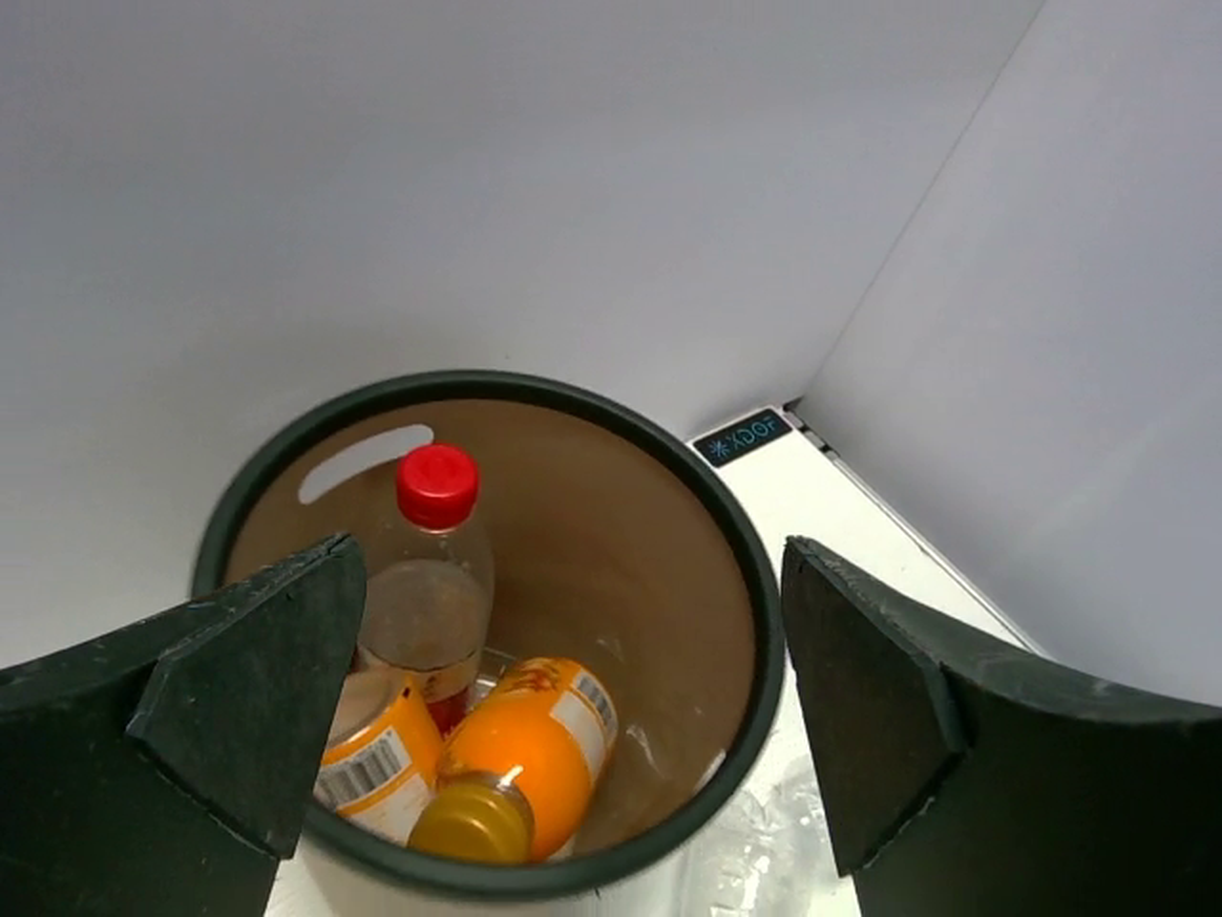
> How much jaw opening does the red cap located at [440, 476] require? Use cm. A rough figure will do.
I'd put it at 3cm.
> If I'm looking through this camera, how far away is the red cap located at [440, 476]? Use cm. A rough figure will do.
Depth: 28cm.
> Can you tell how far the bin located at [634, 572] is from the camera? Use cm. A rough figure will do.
Roughly 33cm from the viewpoint.
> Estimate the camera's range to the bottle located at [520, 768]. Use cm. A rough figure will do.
Somewhere near 26cm.
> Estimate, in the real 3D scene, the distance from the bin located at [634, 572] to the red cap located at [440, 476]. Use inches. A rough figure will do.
About 4in.
